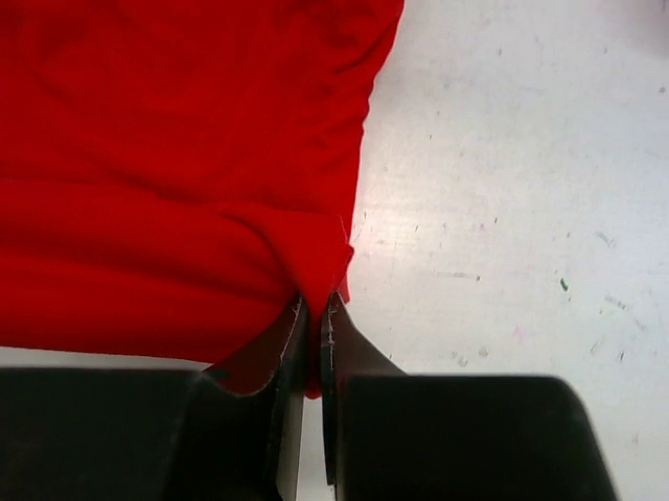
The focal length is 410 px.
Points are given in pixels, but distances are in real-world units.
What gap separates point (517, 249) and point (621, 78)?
0.151 metres

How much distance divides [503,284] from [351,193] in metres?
0.118

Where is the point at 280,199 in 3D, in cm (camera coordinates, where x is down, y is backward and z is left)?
(-3.3, -23.8, 3.1)

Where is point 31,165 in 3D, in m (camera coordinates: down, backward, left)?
(-0.052, -0.229, 0.171)

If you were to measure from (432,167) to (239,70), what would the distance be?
136 mm

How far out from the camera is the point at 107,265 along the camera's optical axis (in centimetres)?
15.4

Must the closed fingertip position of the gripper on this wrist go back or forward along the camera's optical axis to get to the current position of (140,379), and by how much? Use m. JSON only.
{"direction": "back", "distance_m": 0.116}

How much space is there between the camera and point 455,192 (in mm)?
271

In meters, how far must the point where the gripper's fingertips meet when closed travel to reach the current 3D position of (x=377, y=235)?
0.122

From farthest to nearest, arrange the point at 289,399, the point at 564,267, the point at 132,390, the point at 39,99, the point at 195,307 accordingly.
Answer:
the point at 564,267
the point at 39,99
the point at 195,307
the point at 289,399
the point at 132,390

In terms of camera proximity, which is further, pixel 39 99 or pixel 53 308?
pixel 39 99

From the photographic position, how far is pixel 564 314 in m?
0.275

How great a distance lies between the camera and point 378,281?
26.1 cm

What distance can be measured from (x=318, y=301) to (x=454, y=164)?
0.180 m

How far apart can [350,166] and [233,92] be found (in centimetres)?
8.4

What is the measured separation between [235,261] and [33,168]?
0.168 metres

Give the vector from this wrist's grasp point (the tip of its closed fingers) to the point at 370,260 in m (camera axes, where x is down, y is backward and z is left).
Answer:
(-0.014, -0.112, -0.029)

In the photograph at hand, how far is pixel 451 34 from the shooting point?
10.96 inches

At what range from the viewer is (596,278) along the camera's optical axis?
27.9cm

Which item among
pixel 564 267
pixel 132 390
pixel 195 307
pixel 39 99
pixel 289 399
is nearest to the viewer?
pixel 132 390

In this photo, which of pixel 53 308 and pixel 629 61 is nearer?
pixel 53 308

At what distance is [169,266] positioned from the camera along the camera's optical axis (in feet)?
0.486

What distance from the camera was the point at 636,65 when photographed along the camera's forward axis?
0.967ft

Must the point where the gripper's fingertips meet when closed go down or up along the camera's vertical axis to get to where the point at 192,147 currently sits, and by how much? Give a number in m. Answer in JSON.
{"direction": "up", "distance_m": 0.081}

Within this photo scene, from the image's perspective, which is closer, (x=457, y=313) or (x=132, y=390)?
(x=132, y=390)

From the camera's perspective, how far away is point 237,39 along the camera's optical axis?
248 mm

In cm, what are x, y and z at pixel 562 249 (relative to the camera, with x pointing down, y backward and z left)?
(-0.5, -27.8, -15.6)
